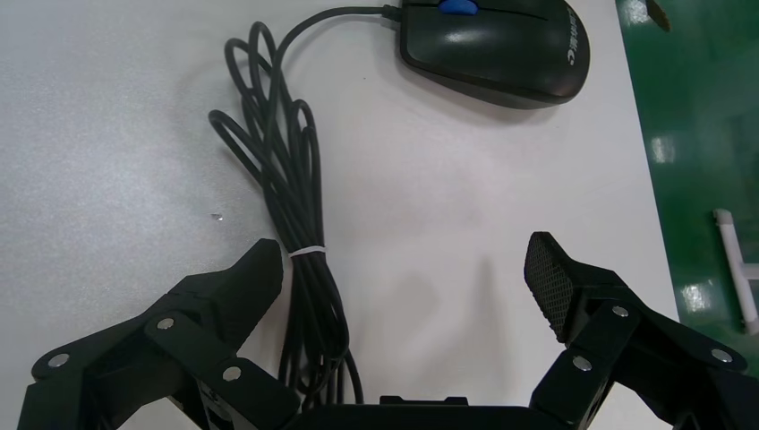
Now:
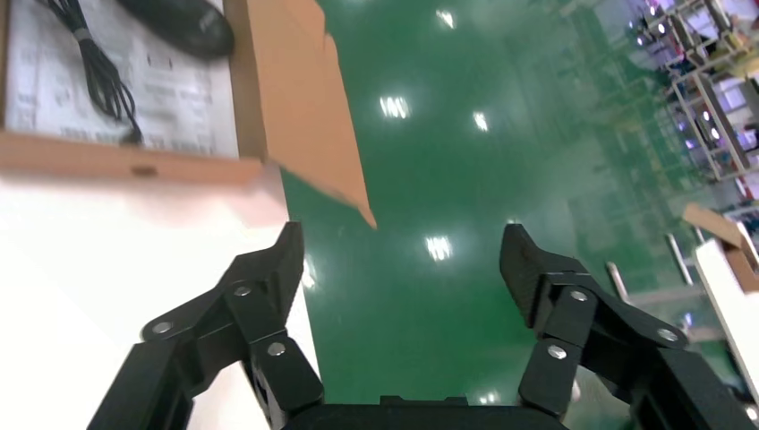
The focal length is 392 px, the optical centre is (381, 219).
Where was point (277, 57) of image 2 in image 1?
out of view
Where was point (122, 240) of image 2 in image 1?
out of view
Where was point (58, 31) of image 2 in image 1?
out of view
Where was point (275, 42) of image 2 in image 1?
out of view
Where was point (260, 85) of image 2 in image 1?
out of view
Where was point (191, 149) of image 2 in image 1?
out of view
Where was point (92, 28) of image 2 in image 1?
out of view
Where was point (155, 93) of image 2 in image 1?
out of view
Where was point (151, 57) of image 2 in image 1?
out of view
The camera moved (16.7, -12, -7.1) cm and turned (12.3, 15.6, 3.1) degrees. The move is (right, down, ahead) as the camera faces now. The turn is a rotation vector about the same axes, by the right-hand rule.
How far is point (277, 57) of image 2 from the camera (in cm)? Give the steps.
Match in image 1: out of view, so can't triangulate
Estimated depth ≈ 38.2 cm
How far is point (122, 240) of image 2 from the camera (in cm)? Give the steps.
Match in image 1: out of view, so can't triangulate
Estimated depth ≈ 28.3 cm
